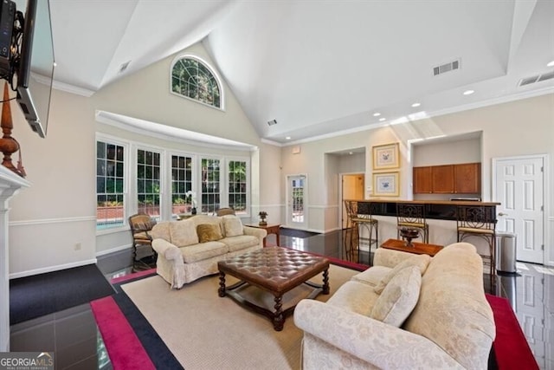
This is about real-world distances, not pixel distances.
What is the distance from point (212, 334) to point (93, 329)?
1.19 metres

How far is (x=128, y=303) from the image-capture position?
266 centimetres

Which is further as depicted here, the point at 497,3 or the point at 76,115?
the point at 76,115

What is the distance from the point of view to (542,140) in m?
4.13

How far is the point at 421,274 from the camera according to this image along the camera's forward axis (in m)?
1.67

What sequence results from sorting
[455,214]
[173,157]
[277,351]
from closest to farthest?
[277,351]
[455,214]
[173,157]

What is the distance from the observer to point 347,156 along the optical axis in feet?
25.9

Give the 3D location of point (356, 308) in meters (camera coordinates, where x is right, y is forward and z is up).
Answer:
(0.59, 1.68, -0.93)

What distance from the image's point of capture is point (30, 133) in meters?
3.52

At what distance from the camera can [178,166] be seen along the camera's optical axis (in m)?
6.31

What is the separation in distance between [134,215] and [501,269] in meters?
6.98

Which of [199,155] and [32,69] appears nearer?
[32,69]

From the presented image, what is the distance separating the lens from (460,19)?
11.0ft

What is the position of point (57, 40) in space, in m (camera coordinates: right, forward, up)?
(-2.83, 2.88, 1.86)

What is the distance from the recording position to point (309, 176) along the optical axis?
7.80 metres

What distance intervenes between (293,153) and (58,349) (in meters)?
7.26

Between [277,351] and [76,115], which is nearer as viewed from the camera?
[277,351]

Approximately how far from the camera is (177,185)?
20.6ft

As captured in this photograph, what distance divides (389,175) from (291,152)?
11.5ft

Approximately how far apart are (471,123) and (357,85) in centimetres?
262

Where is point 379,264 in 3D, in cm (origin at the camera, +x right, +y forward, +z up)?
(121, 265, -94)

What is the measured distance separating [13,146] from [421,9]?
526 cm

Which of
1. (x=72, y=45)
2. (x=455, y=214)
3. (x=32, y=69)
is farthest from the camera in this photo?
(x=455, y=214)
